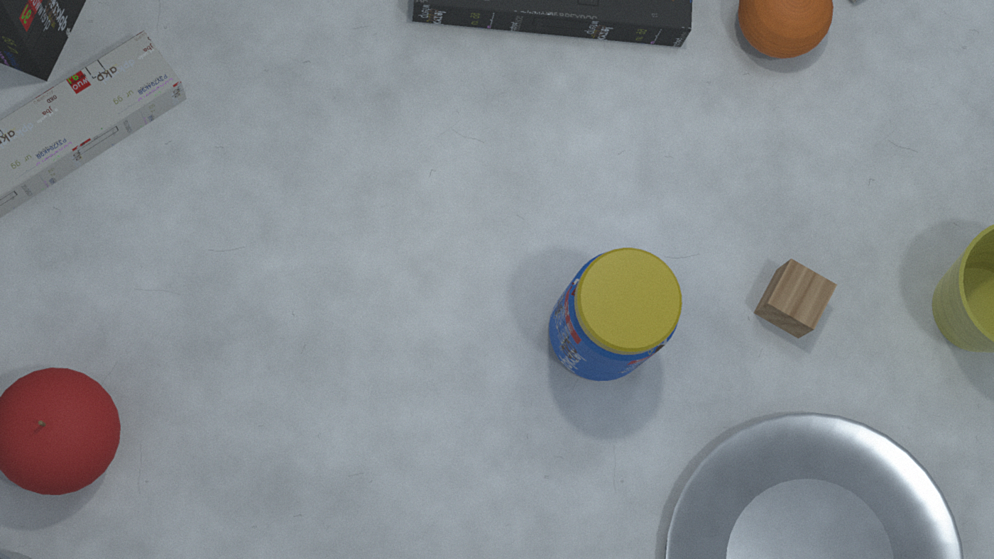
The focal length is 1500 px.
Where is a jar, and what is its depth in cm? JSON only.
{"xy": [615, 314], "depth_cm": 90.9}
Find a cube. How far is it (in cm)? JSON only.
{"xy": [795, 299], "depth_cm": 100.4}
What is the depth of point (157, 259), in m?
1.002
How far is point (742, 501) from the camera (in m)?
1.003
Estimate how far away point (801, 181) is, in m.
1.060
